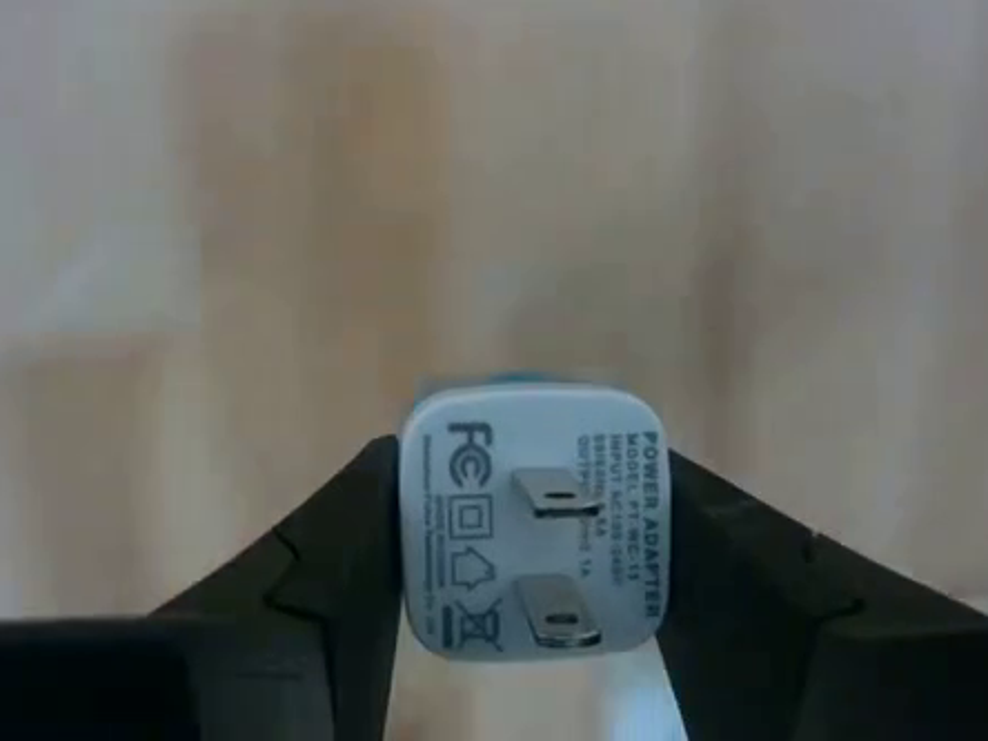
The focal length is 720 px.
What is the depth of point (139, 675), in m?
0.04
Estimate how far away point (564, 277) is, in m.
0.14
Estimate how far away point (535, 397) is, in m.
0.09
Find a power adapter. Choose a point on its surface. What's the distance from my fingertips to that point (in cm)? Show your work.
Where the fingertips would meet: pixel (522, 474), depth ~ 11.0 cm
Power adapter: pixel (535, 481), depth ~ 8.6 cm
Forward = object depth - fingertip depth = 8.6 - 11.0 = -2.4 cm
Right of the fingertips ~ -0.1 cm
Down from the fingertips ~ -0.3 cm
Total distance = sqrt(forward**2 + right**2 + down**2) = sqrt((-2.4)**2 + (-0.1)**2 + (-0.3)**2) = 2.4 cm
